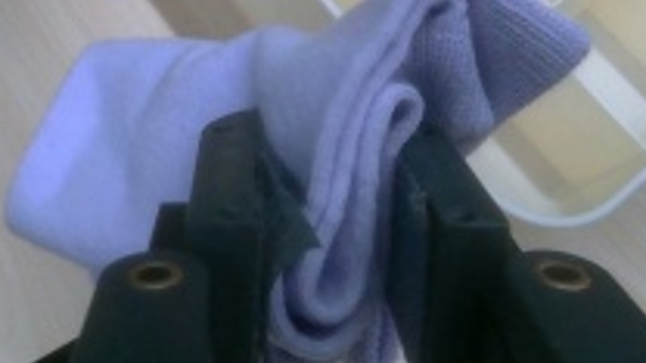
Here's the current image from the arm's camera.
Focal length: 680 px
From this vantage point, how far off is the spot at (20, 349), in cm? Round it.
The range from the camera to the spot at (20, 349) is 23 centimetres.

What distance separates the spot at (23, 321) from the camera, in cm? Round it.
The spot at (23, 321) appears at a camera distance of 23 centimetres.

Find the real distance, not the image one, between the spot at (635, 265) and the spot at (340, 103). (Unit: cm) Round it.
The distance of the spot at (635, 265) from the spot at (340, 103) is about 22 centimetres.

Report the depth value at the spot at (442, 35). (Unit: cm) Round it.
The distance from the camera to the spot at (442, 35) is 9 centimetres.

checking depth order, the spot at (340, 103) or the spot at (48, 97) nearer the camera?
In the comparison between the spot at (340, 103) and the spot at (48, 97), the closer to the camera is the spot at (340, 103).

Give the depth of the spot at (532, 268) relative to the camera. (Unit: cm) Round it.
The image puts the spot at (532, 268) at a depth of 7 centimetres.

